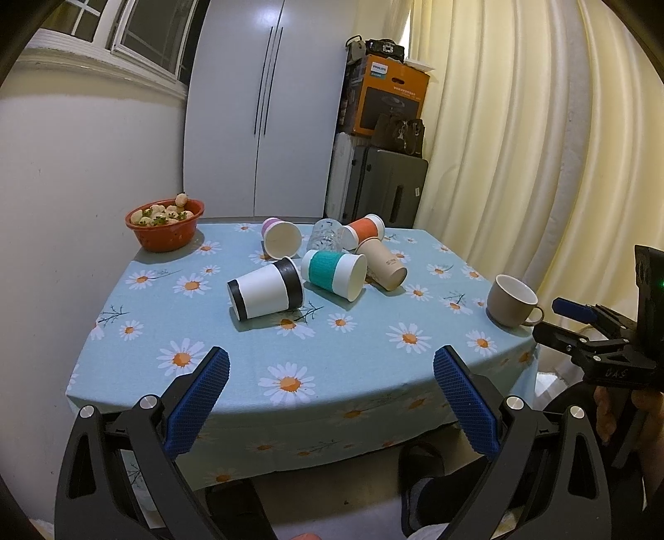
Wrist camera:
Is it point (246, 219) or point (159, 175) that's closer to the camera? Point (159, 175).
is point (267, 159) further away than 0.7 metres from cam Yes.
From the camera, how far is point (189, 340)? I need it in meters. 0.28 metres.
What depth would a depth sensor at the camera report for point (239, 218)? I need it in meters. 1.68 metres.
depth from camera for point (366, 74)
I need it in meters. 1.12 metres.
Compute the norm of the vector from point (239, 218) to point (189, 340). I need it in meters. 1.56 metres.
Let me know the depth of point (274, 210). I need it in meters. 1.73 metres.
